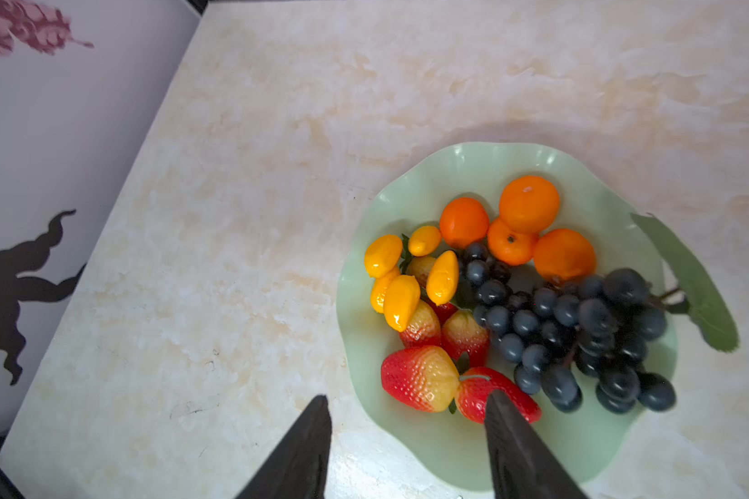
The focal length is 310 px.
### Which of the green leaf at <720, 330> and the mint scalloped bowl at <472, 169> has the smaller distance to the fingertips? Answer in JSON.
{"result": "green leaf"}

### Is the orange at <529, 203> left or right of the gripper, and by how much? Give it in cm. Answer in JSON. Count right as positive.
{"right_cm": 9.0}

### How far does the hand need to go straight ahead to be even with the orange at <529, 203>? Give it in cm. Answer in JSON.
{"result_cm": 14.3}

